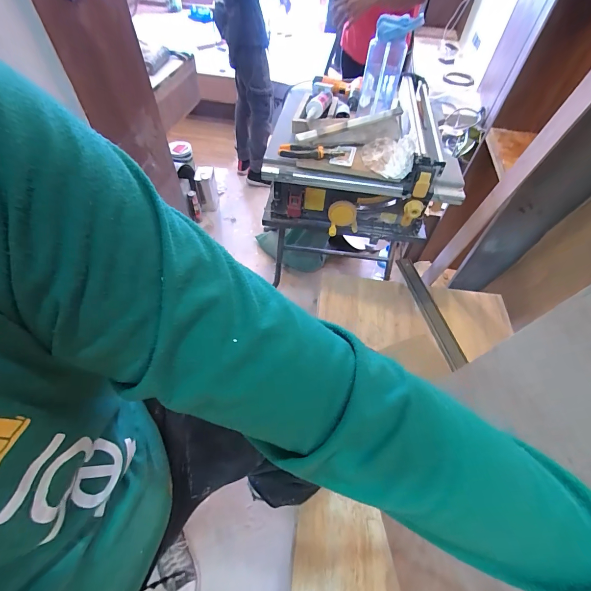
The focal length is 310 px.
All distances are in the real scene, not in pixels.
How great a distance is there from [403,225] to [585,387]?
88.3cm

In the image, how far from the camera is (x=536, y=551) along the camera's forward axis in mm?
183

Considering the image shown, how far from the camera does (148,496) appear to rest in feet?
1.07

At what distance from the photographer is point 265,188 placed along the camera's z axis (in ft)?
7.22

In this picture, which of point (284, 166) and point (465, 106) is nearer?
point (284, 166)

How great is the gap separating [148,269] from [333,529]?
29.87 inches

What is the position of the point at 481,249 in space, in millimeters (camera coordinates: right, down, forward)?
(631, -158, 1070)

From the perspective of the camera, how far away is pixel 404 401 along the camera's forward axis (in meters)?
0.20

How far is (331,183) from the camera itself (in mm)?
946

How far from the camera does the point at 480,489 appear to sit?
0.19m

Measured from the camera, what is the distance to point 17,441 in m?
0.15

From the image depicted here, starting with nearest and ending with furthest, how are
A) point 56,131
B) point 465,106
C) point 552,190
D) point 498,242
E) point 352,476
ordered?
1. point 56,131
2. point 352,476
3. point 552,190
4. point 498,242
5. point 465,106

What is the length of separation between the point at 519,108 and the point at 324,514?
1.37 m

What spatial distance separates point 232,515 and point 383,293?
95.7 cm

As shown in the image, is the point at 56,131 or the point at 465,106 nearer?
the point at 56,131

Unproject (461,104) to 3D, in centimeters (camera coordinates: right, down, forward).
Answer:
(105.3, -121.3, 199.7)

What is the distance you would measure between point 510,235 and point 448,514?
3.491ft

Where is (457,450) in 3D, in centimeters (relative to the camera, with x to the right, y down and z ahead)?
(9.8, 9.3, 19.1)

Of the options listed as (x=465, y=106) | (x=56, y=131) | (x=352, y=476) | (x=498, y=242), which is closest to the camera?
(x=56, y=131)

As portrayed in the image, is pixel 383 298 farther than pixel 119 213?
Yes

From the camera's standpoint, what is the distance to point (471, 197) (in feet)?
4.34

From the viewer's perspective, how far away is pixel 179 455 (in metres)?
0.40

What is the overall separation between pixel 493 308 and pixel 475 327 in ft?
0.30
